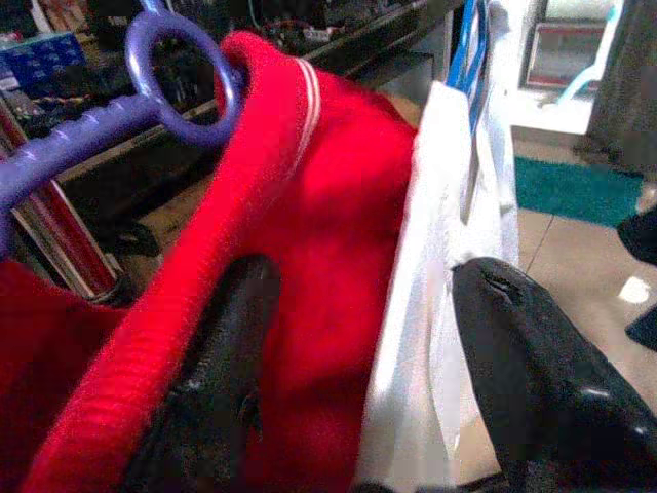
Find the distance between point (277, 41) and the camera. 73.5 centimeters
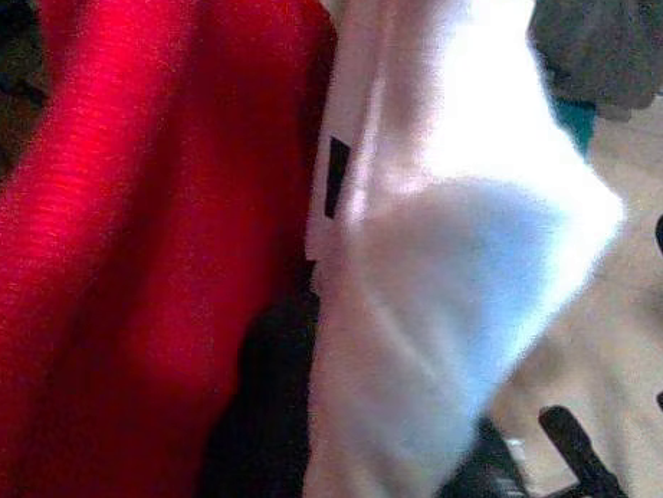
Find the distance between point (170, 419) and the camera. 6.7 centimeters
